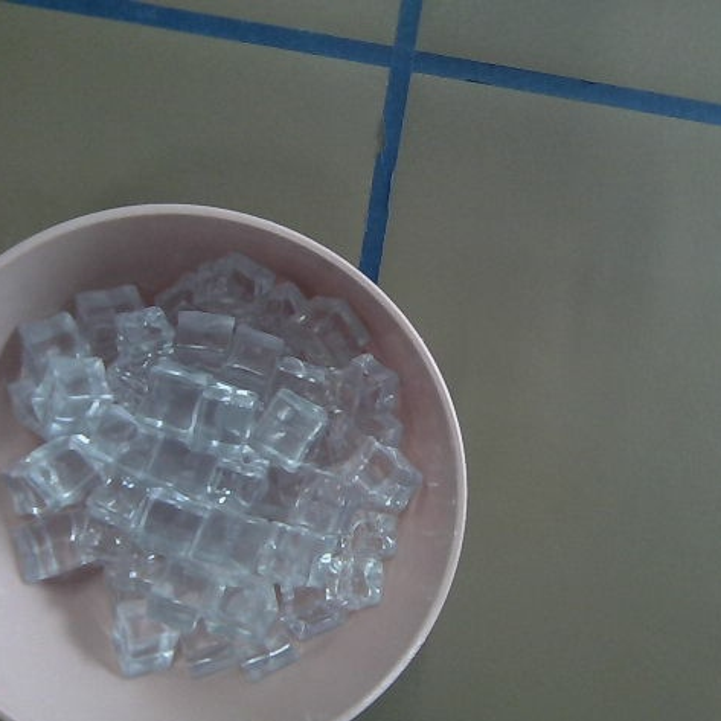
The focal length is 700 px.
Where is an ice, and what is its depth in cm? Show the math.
Position in the image: (51, 552)
Opposite edges: (17, 554), (79, 538)
Apparent size = √((79 − 17)² + (554 − 538)²) = 64 px
Actual size ≈ 2.7 cm
Distance = focal length × actual size ÷ apparent size = 700 × 2.7 ÷ 64 = 29.5 cm
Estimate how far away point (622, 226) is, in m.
0.344
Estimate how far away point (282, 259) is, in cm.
26.8
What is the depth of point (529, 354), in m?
0.345
